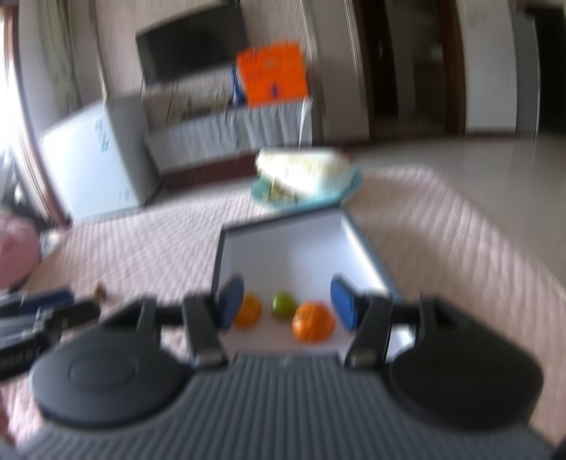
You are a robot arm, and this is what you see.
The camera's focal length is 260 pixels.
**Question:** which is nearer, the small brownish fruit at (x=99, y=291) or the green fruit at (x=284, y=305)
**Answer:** the green fruit

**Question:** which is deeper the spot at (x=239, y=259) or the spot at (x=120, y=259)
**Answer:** the spot at (x=120, y=259)

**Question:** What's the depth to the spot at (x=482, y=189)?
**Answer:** 1338 millimeters

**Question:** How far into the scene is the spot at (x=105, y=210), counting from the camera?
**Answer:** 1730 millimeters

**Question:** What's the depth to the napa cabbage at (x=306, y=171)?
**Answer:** 424 millimeters

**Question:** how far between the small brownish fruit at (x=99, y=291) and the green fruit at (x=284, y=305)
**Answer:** 293 millimeters

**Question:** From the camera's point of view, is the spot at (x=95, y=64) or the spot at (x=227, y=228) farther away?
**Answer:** the spot at (x=95, y=64)

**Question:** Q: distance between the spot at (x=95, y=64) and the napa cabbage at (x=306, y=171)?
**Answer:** 2557 millimeters

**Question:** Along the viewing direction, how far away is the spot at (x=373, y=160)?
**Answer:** 1940 millimeters

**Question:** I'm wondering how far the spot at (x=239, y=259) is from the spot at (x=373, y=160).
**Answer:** 1819 millimeters

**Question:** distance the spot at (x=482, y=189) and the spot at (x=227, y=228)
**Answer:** 1663 millimeters

